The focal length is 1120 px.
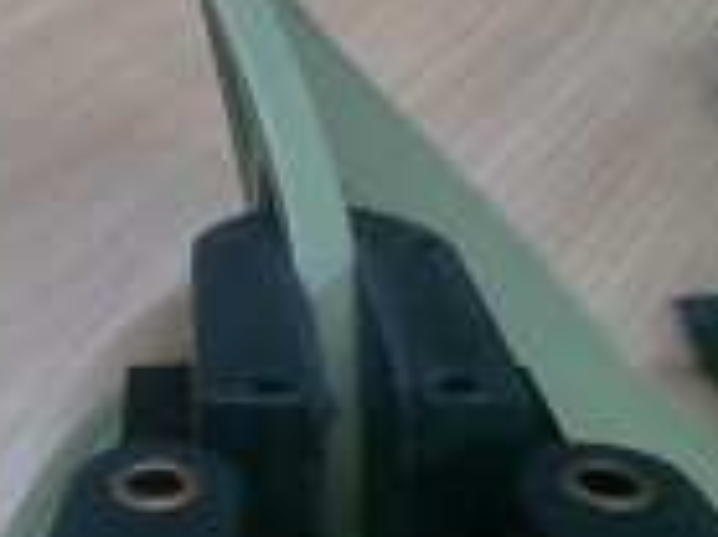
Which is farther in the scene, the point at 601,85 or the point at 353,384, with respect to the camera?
the point at 601,85

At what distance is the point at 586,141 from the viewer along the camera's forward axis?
11.22 inches

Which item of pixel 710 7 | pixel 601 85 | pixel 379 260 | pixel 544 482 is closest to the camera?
pixel 544 482

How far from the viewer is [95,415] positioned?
20.4cm

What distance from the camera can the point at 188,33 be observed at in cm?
26.5

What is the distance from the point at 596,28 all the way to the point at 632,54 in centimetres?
1.2

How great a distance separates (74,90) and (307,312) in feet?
0.55

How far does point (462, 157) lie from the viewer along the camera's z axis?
0.27 metres

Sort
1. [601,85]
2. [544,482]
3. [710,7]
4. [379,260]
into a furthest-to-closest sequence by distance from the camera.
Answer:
[710,7] > [601,85] > [379,260] > [544,482]

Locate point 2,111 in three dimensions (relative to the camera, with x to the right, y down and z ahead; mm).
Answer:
(-78, -34, 236)

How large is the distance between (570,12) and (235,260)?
0.23 m

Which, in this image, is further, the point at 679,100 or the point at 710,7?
the point at 710,7

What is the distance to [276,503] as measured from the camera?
0.262 ft

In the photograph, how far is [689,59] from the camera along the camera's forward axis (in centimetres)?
31.6

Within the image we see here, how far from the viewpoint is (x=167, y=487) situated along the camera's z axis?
0.243ft

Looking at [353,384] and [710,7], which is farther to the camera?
[710,7]

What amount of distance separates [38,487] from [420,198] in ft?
0.28

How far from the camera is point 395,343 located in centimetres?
8.6

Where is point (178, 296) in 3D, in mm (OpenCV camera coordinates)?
(-37, 6, 223)

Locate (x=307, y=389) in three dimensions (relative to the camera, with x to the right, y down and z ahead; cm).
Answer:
(-0.4, 0.9, 8.1)

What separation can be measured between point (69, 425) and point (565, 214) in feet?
0.42

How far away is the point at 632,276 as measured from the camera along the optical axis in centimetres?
26.5
